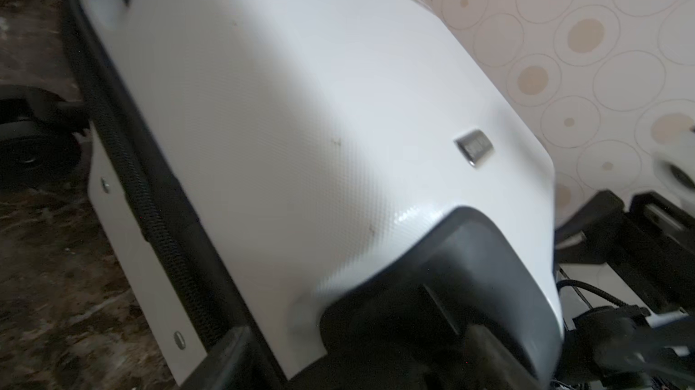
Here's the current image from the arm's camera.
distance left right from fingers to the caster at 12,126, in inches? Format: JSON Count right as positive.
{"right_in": -8.5}

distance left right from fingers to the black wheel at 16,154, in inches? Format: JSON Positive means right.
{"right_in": -8.6}

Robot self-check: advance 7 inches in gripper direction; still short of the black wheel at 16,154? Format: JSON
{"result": false}

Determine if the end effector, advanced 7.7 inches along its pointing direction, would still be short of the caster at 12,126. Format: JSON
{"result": false}

